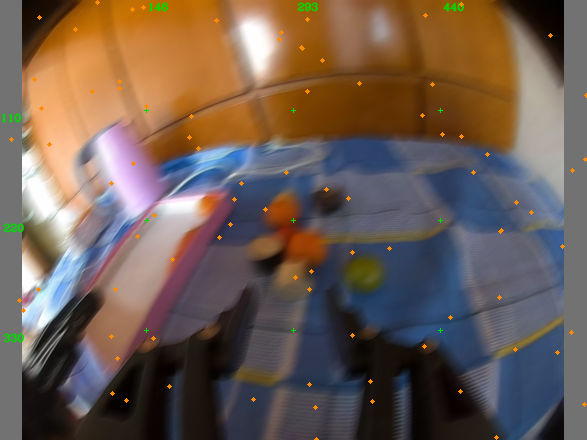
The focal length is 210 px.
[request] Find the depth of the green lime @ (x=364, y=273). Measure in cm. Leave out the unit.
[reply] 16.5
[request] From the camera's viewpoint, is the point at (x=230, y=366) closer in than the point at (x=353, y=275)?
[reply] Yes.
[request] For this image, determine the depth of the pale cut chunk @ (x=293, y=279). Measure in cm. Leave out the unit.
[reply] 17.4
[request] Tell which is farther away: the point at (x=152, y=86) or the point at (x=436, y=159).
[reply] point at (x=152, y=86)
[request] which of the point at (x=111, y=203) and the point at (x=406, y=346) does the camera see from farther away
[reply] point at (x=111, y=203)
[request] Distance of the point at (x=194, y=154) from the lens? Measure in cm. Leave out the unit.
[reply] 50.3
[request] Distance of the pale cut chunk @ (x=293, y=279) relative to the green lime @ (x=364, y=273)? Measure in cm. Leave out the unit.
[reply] 6.0
